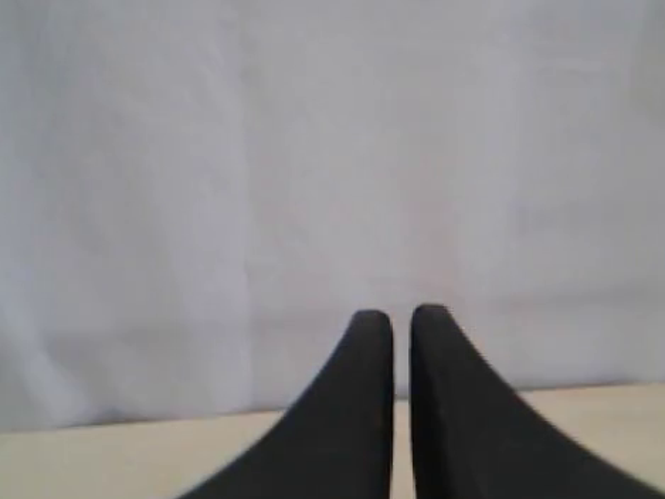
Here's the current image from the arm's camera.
Is the spot at (654, 216) less than 100cm out from the lens? Answer yes or no.
Yes

I'd like the distance from the camera to the spot at (169, 231). Roughly is fine.
About 72cm

Can you tell me which is farther away, the spot at (75, 4) or the spot at (367, 328)?
The spot at (75, 4)

Can you tell how far the spot at (78, 319) is from the camera? Roughly is fine.
About 77cm

Say how far the spot at (78, 319) is from the spot at (367, 328). Roughly is fine.
About 72cm

Is the spot at (41, 107) at less than 30cm from the camera? Answer yes or no.
No

Give me the range from the camera to the spot at (41, 47). Roughly is fine.
About 65cm

Please compute the straight-line distance between the spot at (41, 47) and the spot at (75, 4). Roughly is fine.
About 5cm

